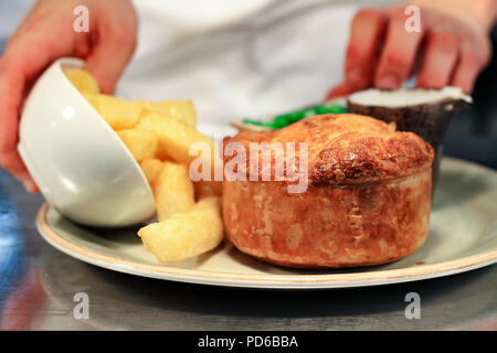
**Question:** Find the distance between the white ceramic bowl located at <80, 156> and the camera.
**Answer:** 490 millimetres from the camera.

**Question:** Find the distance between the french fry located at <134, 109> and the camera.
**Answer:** 509 millimetres from the camera.

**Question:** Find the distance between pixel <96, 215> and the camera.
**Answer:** 521 millimetres from the camera.

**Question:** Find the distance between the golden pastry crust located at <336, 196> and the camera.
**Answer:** 449 millimetres from the camera.

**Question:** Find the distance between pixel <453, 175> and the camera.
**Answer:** 637 millimetres from the camera.

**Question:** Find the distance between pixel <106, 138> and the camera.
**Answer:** 481 millimetres from the camera.

